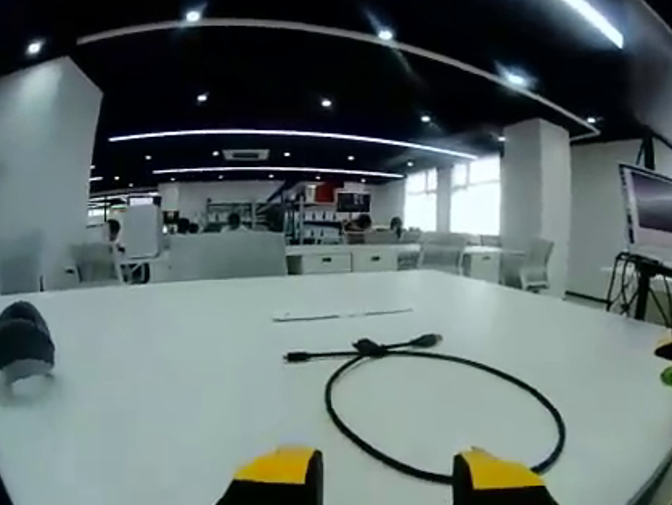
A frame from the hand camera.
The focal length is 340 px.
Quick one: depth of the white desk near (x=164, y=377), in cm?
36.7 cm.
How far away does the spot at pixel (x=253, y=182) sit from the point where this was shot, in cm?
638.7 cm.
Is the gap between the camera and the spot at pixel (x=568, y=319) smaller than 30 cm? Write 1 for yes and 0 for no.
0
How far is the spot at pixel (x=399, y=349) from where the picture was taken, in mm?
474 mm.
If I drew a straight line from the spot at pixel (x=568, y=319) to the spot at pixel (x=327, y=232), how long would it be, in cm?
540.2 cm.
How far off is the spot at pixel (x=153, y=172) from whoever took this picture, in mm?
5962 mm.
